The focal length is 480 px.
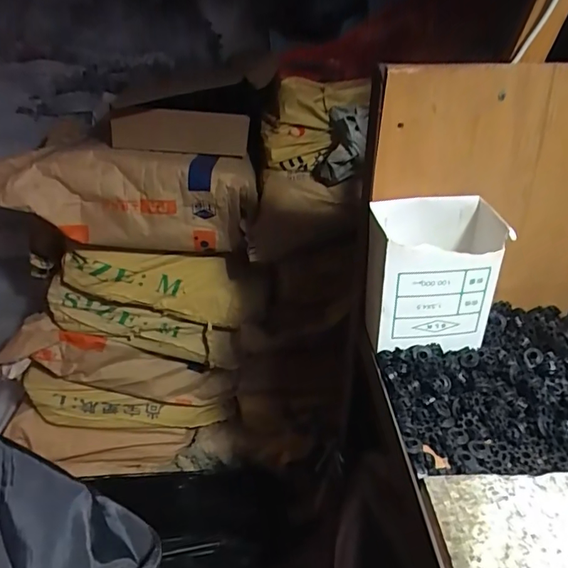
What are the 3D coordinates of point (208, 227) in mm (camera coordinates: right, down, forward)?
(-151, -114, 962)

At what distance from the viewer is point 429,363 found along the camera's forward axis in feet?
1.56

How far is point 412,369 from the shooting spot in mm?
475

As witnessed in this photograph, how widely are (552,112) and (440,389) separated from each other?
0.956ft

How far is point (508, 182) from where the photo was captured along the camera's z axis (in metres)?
0.51

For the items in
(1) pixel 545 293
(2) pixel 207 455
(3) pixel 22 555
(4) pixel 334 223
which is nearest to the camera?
(3) pixel 22 555

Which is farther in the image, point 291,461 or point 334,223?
point 291,461

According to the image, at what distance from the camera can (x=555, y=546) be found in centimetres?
32.9

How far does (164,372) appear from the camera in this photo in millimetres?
1188

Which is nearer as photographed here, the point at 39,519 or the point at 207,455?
the point at 39,519

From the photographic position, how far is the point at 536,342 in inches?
20.92

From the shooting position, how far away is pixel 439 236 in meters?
0.53

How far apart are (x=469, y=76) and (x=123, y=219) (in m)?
0.67

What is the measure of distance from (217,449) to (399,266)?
0.96 metres

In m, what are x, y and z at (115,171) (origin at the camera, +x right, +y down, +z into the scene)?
(-0.313, -0.209, 0.891)

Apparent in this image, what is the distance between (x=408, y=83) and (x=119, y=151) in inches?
24.78

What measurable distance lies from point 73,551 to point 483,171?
0.48 metres

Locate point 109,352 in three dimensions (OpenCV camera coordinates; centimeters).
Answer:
(-41.1, 16.0, 113.1)

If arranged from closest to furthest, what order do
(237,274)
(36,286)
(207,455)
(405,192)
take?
(405,192) < (237,274) < (207,455) < (36,286)

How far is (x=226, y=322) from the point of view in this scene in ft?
3.43

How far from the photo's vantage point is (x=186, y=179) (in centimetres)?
89.6

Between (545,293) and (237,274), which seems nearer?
(545,293)

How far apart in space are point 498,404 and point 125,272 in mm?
786
